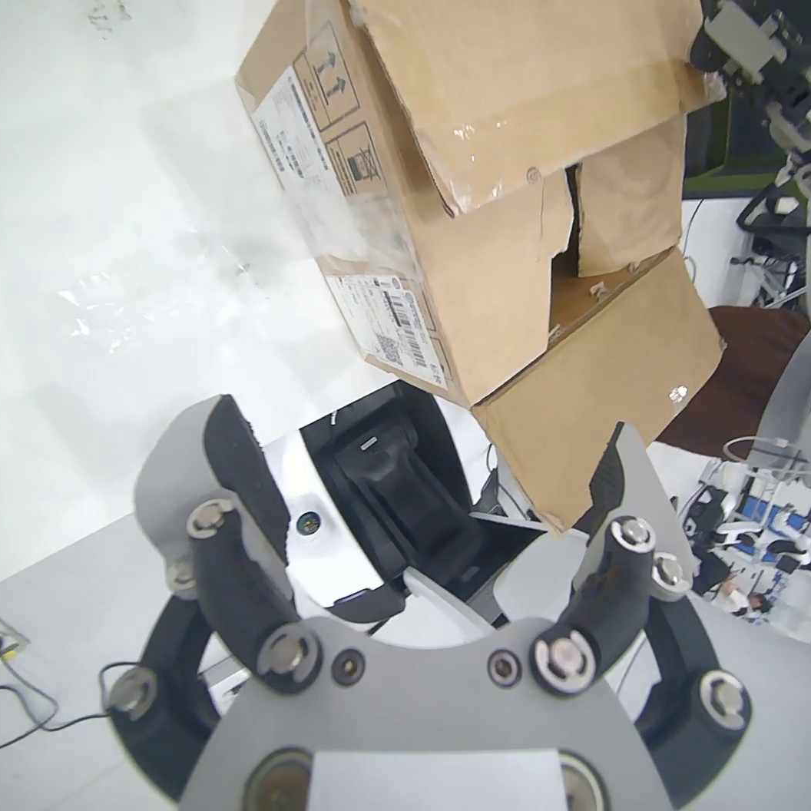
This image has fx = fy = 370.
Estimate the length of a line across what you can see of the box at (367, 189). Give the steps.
True size ≈ 27.3 cm
Edges: (238, 88), (547, 330)
Apparent size = sqrt((547 - 238)^2 + (330 - 88)^2) = 392 px
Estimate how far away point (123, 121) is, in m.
0.21
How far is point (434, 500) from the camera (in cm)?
87.1
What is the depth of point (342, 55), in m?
0.14
